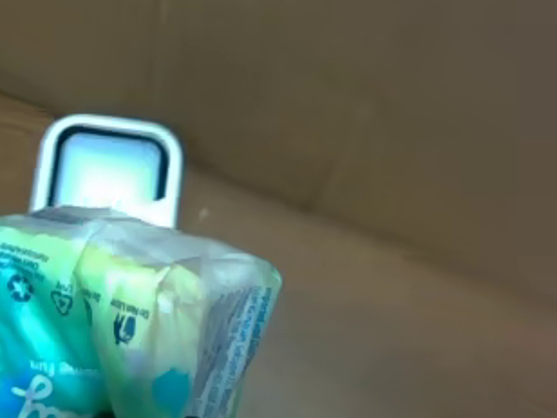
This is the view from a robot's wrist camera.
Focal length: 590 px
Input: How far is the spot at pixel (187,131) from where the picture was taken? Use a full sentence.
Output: The spot at pixel (187,131) is at a depth of 0.439 m.
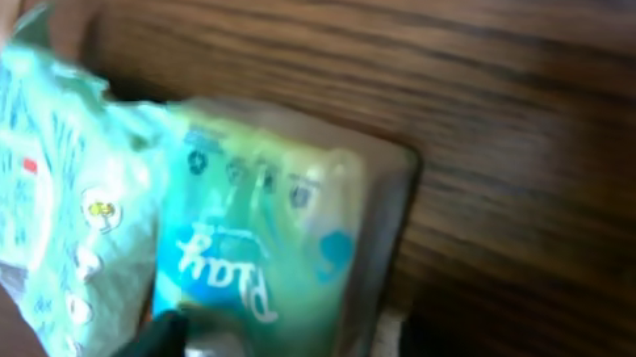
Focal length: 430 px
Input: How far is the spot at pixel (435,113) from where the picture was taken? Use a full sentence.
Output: The spot at pixel (435,113) is at a depth of 0.088 m.
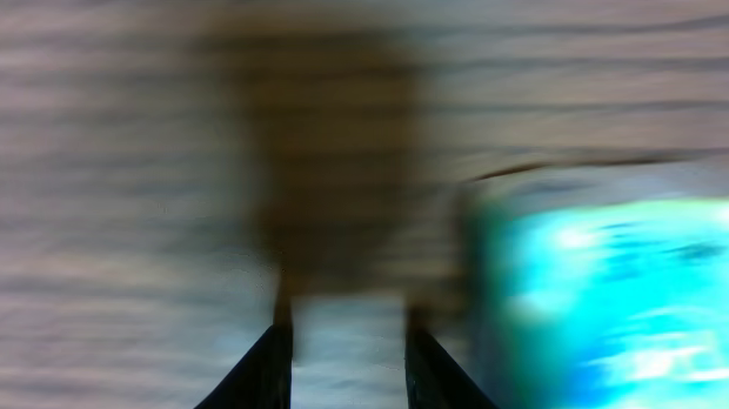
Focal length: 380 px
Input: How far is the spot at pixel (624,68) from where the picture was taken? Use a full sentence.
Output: The spot at pixel (624,68) is at a depth of 0.080 m.
